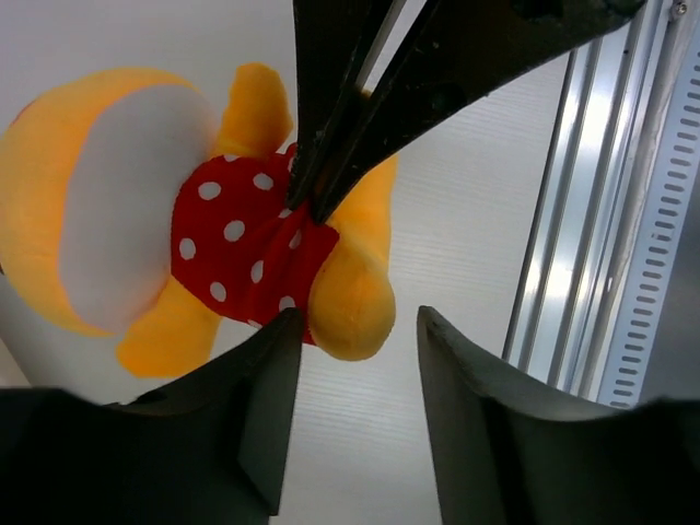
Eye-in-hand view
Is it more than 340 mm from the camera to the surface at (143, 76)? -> no
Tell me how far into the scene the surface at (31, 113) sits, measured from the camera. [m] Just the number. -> 0.154
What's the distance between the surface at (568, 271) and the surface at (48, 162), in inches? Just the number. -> 14.5
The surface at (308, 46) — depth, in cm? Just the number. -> 9.7
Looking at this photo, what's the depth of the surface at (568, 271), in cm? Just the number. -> 36.9
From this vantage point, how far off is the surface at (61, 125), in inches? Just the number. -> 5.9
